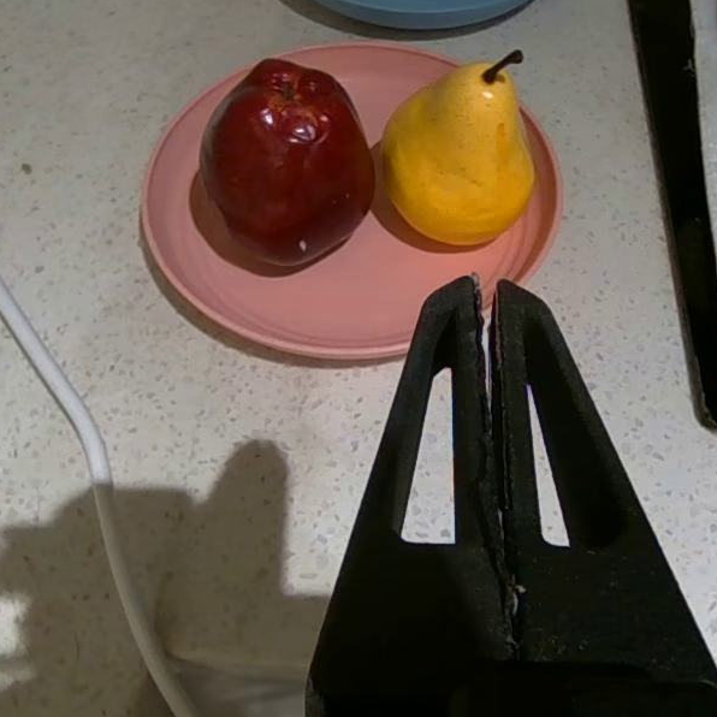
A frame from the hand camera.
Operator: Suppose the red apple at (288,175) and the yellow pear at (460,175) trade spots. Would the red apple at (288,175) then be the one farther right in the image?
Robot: Yes
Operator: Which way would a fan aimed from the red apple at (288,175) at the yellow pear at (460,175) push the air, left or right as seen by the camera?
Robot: Right
